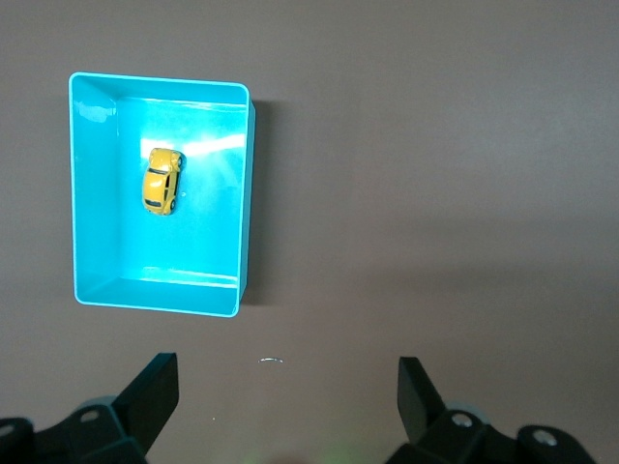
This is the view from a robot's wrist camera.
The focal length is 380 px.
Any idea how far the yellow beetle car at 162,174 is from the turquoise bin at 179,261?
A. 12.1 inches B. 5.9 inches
B
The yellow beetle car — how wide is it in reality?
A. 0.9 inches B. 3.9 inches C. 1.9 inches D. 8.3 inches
C
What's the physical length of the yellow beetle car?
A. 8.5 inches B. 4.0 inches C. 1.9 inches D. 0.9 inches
B
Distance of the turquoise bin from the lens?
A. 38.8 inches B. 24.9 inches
B
